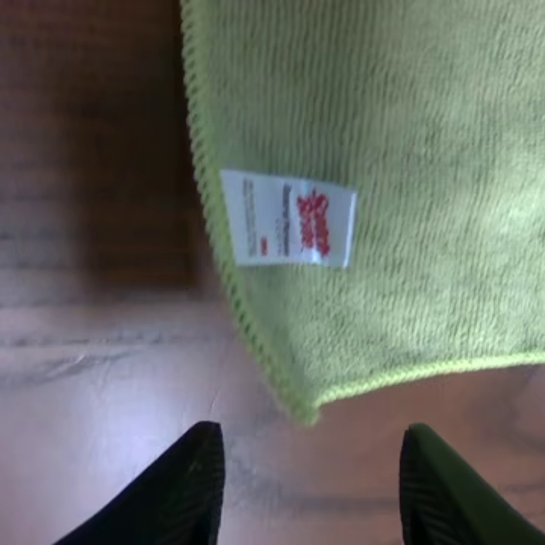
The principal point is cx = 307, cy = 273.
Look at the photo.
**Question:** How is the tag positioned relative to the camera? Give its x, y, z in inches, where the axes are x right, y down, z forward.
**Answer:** (-0.2, -0.6, 4.9)

